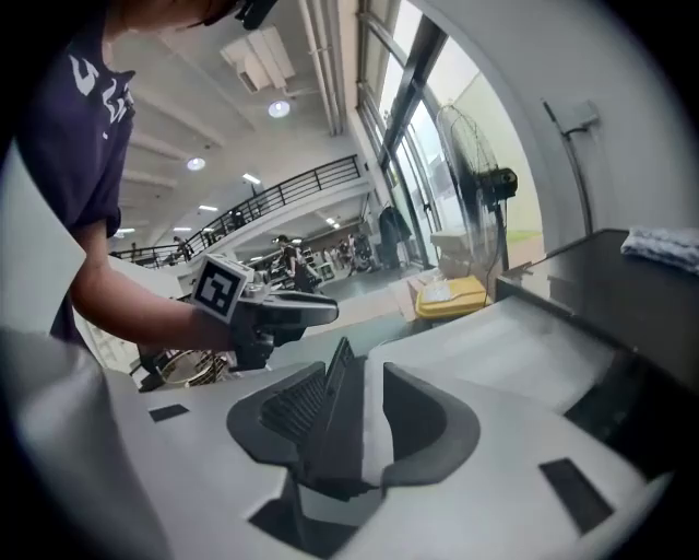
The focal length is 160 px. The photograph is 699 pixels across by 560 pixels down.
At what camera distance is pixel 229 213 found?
4.905 meters

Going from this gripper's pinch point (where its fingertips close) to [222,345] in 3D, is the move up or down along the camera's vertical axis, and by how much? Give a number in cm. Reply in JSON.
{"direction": "down", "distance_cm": 3.6}

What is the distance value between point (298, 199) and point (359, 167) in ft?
7.223

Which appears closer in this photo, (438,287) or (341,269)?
(438,287)

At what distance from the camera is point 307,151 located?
4.429 meters

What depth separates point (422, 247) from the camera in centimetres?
325.7

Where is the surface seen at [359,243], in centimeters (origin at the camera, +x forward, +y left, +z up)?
(525.4, -24.4, 124.8)

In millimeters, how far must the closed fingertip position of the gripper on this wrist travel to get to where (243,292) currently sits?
175

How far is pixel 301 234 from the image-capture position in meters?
5.591

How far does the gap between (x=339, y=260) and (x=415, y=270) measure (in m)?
2.663

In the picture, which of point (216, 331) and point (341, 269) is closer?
point (216, 331)

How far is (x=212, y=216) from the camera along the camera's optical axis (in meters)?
4.875

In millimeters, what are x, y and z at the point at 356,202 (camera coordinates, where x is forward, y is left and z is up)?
(5205, -143, 2638)

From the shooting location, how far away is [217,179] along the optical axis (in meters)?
4.367

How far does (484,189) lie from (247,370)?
1.009 metres

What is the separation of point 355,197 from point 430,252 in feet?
10.781

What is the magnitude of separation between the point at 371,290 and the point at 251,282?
10.995 ft

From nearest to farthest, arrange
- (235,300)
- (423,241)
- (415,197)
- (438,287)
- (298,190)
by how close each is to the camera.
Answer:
(235,300) < (438,287) < (415,197) < (423,241) < (298,190)

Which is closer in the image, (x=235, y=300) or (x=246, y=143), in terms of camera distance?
(x=235, y=300)

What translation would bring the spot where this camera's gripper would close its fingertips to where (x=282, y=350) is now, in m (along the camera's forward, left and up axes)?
(2.184, 1.051, -0.983)

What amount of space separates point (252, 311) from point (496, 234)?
1.038 m

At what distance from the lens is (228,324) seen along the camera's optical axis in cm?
18.3

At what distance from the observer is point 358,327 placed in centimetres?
222.8

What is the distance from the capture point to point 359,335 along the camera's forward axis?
2051 millimetres

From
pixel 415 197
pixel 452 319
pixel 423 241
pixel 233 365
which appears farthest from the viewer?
pixel 423 241

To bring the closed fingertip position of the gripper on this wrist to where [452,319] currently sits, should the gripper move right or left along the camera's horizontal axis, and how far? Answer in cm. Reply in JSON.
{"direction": "right", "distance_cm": 50.2}

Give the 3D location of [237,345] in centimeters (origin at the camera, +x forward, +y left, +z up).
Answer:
(19.5, 15.9, -8.8)
